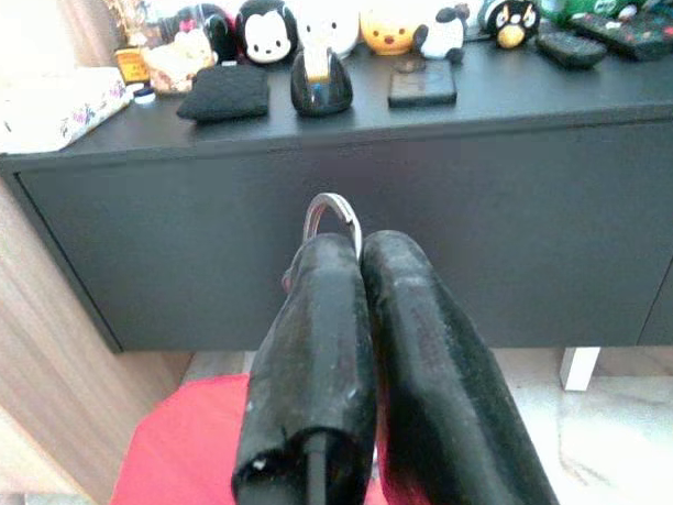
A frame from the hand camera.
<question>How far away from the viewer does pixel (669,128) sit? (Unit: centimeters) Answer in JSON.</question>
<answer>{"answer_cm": 40.1}</answer>
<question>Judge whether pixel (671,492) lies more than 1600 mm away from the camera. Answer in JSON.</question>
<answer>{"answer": false}</answer>
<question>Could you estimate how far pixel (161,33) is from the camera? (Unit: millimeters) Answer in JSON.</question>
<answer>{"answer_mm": 626}</answer>
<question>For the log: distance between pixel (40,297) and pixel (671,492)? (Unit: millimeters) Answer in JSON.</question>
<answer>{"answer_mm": 936}</answer>
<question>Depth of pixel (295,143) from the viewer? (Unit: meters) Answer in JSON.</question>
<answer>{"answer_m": 0.462}</answer>
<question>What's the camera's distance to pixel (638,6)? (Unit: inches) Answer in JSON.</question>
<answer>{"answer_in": 24.2}</answer>
